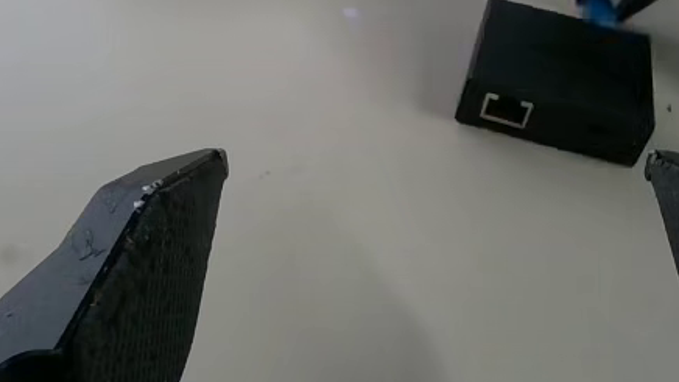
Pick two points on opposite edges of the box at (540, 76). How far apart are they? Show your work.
Actual size ~ 5.4 cm
Endpoints: (472, 59), (652, 104)
Size in pixels = sqrt((652 - 472)**2 + (104 - 59)**2) = 186 px
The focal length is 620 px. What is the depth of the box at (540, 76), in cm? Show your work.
Depth = focal length * actual size / size in pixels = 620 * 5.4 / 186 = 18.0 cm
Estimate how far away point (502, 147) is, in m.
0.177
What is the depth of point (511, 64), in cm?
18.1
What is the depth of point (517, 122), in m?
0.183
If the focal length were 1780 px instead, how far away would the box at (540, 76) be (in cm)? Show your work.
Depth = focal length * actual size / size in pixels = 1780 * 5.4 / 186 = 51.7 cm
